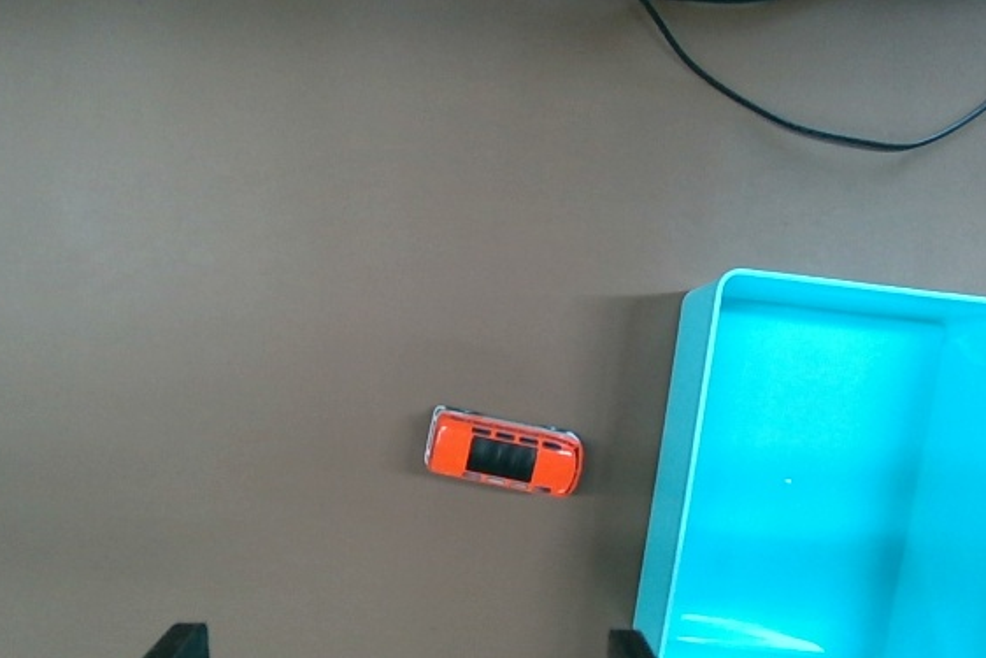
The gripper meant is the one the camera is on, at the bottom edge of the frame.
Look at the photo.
Tell me how far the end effector's fingertips are from the blue box located at (660, 495). Give it in inches. 16.4
How far does the bus located at (502, 450) sit to either side of the jaws? Give it in inches. 1.9 right
